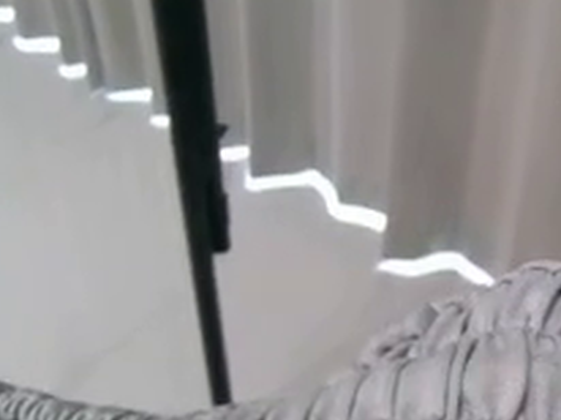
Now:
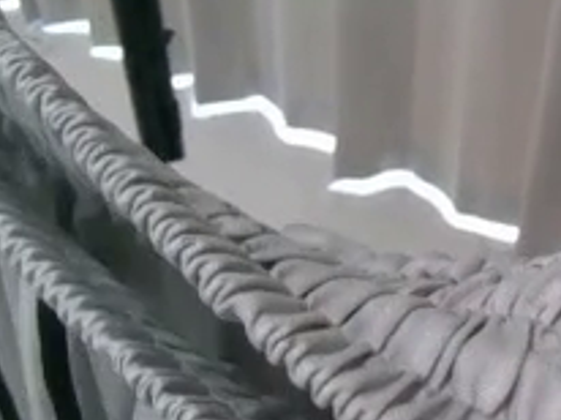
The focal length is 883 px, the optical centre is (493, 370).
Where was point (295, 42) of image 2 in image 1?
[352, 120]
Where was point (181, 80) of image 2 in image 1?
[234, 153]
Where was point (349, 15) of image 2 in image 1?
[408, 98]
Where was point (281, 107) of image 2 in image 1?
[334, 183]
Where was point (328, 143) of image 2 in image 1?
[378, 221]
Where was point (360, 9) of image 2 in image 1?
[419, 93]
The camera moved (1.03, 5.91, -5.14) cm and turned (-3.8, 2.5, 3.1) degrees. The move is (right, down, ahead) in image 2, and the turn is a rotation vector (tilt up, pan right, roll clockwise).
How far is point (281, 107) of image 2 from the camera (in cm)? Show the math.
Same point in image 1: (334, 183)
Lens distortion: small
Without the rotation = (334, 183) rotated by (3.8, -2.5, -3.1) degrees = (279, 129)
Parallax in y = 129 - 107 = 22 px
Pixels from centre = 129 - 370 = -241 px
Depth = (focal length * move down - pixels from centre * move ahead) / parallax = (883 * 5.91 - (-241) * (-5.14)) / 22 = (5218.53 - 1238.74) / 22 = 3979.79 / 22 = 180.9 cm
